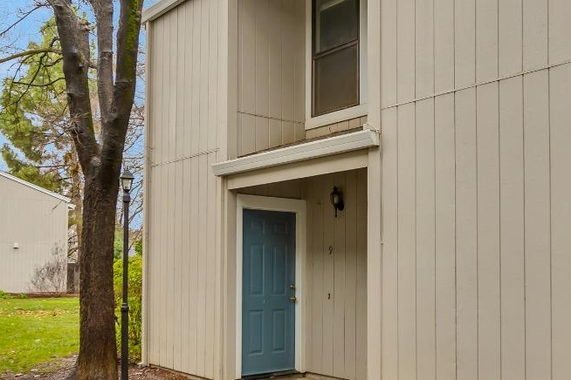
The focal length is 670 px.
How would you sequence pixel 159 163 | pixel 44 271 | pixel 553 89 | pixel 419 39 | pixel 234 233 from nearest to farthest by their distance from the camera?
pixel 553 89
pixel 419 39
pixel 234 233
pixel 159 163
pixel 44 271

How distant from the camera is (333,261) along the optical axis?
8.50 m

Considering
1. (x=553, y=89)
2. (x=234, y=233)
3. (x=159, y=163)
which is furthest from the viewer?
(x=159, y=163)

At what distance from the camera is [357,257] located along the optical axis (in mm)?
8148

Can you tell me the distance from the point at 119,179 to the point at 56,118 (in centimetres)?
1916

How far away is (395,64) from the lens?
19.8 ft

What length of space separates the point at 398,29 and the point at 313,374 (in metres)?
4.82

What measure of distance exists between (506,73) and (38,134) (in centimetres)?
2431

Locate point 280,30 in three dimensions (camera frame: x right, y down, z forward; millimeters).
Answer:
(-46, -2083, 8659)

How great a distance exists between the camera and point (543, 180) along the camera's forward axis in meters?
4.70

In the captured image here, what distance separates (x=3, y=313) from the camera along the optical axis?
57.8ft

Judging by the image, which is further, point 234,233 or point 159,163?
point 159,163

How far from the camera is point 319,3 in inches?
337

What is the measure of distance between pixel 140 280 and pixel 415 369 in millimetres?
5792

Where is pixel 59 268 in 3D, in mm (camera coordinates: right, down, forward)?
(-8520, 2966, 26384)

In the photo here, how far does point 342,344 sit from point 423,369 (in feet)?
9.21

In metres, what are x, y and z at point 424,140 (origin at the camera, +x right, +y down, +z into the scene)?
(1.21, -0.43, 5.67)

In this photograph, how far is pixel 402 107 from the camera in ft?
19.5

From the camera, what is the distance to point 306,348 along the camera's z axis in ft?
29.1

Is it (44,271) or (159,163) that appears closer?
(159,163)

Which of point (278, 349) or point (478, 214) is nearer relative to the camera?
point (478, 214)

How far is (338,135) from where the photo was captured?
6.98 meters

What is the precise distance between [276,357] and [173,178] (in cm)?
279
